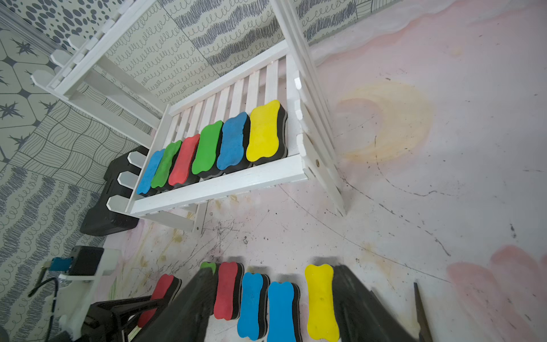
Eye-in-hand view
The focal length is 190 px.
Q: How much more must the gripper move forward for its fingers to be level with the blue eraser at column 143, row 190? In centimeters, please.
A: It's 17 centimeters.
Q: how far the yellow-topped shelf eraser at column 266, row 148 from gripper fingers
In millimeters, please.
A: The yellow-topped shelf eraser at column 266, row 148 is 115 millimeters away.
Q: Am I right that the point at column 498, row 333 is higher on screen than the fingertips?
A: No.
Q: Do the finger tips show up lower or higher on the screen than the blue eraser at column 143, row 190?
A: In the 2D image, the finger tips appear lower than the blue eraser at column 143, row 190.
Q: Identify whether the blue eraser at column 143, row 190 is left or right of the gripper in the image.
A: Left.
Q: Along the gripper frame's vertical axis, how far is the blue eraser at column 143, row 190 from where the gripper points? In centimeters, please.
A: Shift 7 centimeters down.
